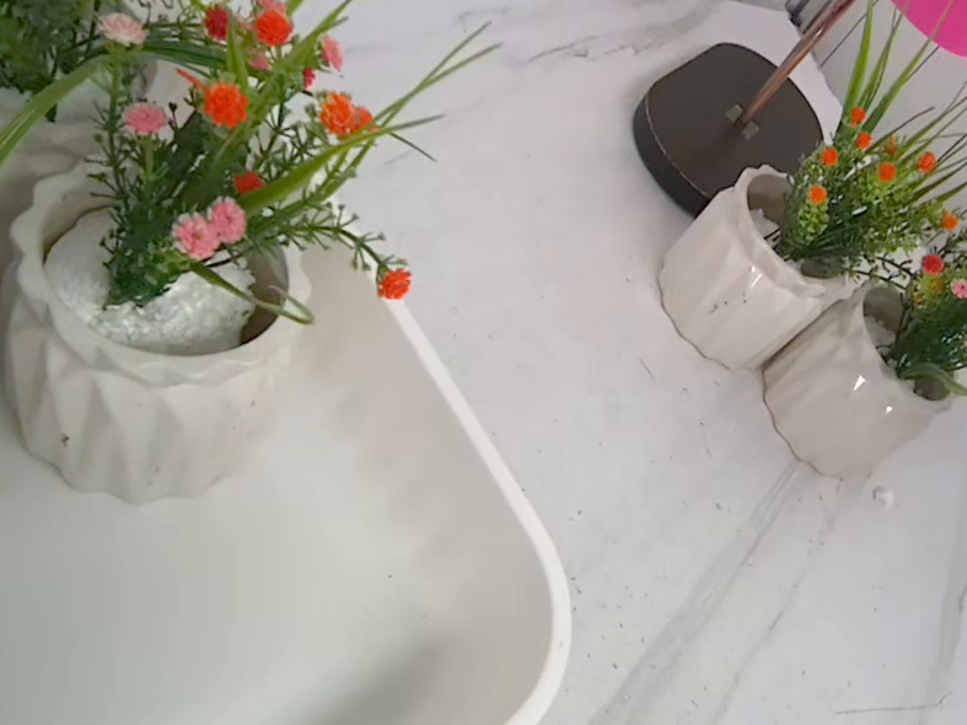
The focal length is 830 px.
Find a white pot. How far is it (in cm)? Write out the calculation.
Location: (742, 297)
Opposite edges: (700, 215), (798, 332)
Size in the image = sqrt((798 - 700)^2 + (332 - 215)^2) = 153 px
Actual size ≈ 8.5 cm
Distance = focal length * actual size / size in the image = 830 * 8.5 / 153 = 46.1 cm
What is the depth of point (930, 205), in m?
0.426
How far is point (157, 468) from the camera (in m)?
0.283
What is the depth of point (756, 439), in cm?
50.3
